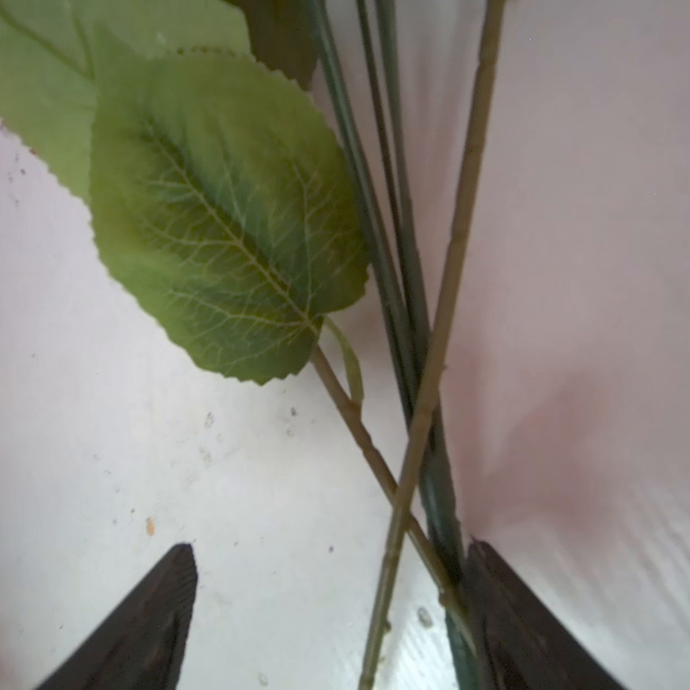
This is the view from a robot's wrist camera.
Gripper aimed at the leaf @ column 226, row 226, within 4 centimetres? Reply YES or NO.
NO
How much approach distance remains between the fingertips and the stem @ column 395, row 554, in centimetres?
1.8 centimetres
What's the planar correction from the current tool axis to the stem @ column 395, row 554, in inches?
Right by 0.9 inches, down by 0.8 inches
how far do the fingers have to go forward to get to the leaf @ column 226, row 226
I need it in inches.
1.3 inches
